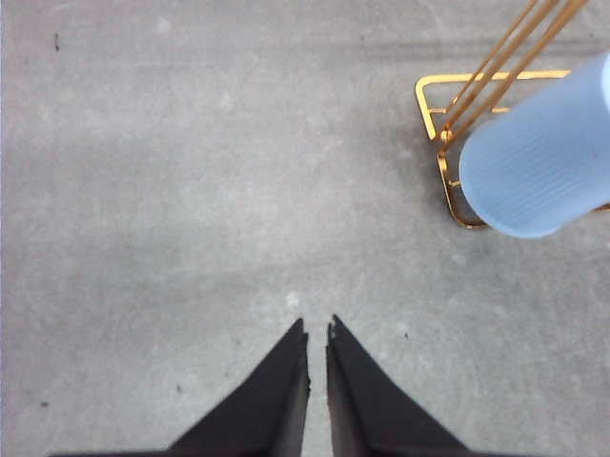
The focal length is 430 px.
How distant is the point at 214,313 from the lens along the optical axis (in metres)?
0.277

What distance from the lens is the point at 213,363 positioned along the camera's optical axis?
267mm

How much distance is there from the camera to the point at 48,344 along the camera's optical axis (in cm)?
25.6

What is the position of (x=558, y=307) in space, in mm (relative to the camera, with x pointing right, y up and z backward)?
(174, -58, -315)

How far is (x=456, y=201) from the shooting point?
331 millimetres

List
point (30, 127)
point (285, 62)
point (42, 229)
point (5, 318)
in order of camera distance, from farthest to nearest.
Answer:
point (285, 62) > point (30, 127) > point (42, 229) > point (5, 318)

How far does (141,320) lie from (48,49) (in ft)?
0.709

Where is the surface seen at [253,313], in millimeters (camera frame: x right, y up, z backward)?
(-42, -56, -280)

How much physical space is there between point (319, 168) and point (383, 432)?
262mm

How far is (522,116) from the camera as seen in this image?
23.9cm

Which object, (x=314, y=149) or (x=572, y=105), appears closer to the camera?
(x=572, y=105)

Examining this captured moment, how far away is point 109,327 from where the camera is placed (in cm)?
26.4

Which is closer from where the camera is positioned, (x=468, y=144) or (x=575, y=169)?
(x=575, y=169)

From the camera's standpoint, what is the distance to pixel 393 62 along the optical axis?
366 millimetres

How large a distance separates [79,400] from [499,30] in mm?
436

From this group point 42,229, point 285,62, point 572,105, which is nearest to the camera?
point 572,105

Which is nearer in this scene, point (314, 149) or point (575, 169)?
point (575, 169)

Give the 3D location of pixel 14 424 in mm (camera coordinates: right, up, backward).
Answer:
(-169, -109, -240)

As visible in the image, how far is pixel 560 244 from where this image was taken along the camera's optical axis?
1.093ft

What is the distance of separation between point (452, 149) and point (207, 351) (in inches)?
9.34

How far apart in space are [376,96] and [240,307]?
0.656ft

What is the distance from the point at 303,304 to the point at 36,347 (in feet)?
0.524

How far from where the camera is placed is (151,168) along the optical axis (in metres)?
0.302
